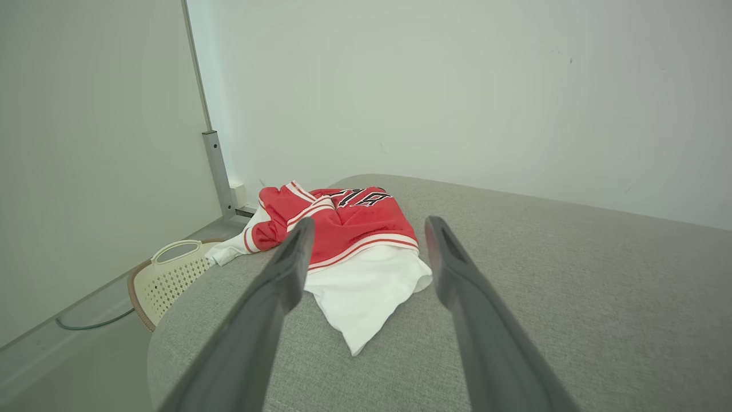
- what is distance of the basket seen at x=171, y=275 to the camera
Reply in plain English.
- The camera sees the basket seen at x=171, y=275 at a depth of 0.745 m.
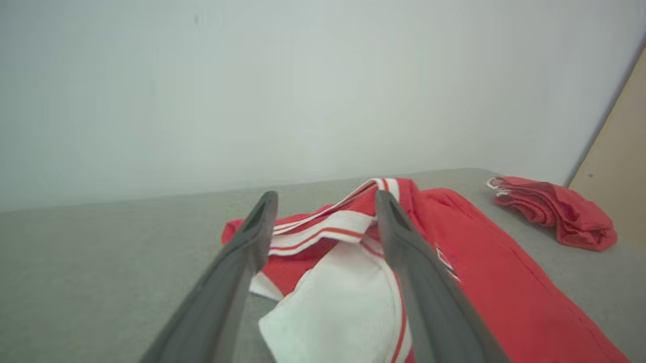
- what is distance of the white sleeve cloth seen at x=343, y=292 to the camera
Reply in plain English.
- The camera sees the white sleeve cloth seen at x=343, y=292 at a depth of 0.182 m.
